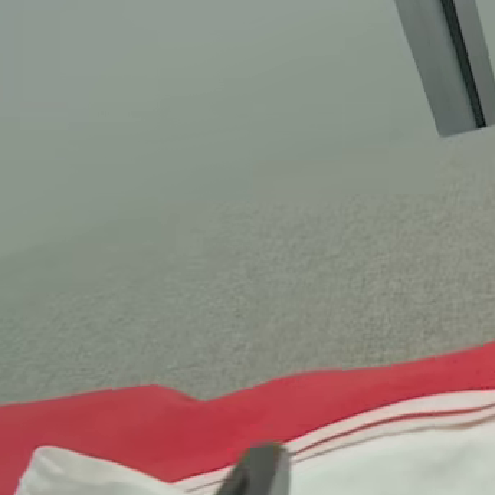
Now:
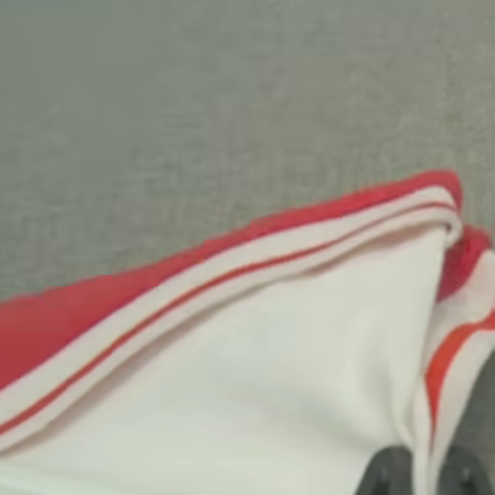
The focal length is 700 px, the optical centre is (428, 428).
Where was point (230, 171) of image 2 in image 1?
out of view
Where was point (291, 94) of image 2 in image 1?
out of view
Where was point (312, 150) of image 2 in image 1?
out of view
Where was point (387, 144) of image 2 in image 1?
out of view
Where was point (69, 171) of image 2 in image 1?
out of view
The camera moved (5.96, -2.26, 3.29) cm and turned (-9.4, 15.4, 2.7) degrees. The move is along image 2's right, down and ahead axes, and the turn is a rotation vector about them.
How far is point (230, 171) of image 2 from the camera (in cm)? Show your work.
In image 1: out of view, so can't triangulate
Depth ≈ 19.4 cm
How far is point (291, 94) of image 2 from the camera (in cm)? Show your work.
In image 1: out of view, so can't triangulate
Depth ≈ 21.3 cm
